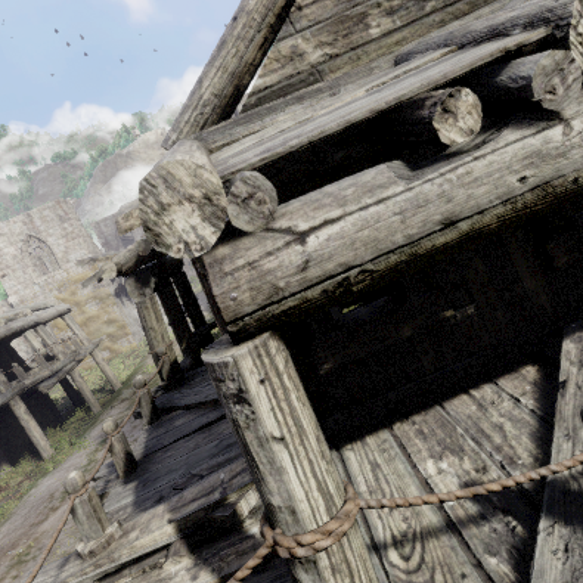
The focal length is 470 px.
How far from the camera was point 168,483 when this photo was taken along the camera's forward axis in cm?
529

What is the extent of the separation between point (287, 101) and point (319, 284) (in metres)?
2.66

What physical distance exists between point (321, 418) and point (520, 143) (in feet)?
10.0

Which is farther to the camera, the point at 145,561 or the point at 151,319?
the point at 151,319

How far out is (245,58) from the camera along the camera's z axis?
4414 mm

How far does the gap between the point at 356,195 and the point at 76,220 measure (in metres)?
33.8

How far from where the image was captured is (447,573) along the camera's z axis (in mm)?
2777

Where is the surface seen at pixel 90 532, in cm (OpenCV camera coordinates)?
(-193, 231, 454)

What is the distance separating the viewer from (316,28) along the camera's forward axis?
4.54 meters

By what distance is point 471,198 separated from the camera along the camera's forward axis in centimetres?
225

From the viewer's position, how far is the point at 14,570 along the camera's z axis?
362 inches

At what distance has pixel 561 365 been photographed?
3874 mm

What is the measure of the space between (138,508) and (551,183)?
492cm

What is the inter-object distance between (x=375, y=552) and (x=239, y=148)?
2846mm

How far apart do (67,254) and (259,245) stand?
3313 cm

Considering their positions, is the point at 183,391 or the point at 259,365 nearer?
the point at 259,365

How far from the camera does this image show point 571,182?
7.65 ft

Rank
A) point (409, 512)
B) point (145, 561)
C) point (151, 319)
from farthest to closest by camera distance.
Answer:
point (151, 319)
point (145, 561)
point (409, 512)

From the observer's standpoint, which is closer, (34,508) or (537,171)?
(537,171)

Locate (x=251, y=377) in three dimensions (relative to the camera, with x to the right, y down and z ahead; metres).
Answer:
(-0.19, 0.41, 2.27)

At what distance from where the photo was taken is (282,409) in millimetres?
2295

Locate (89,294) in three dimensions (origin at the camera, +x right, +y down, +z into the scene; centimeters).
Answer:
(-1382, 18, 3202)

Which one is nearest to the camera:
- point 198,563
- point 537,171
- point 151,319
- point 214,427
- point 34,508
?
point 537,171
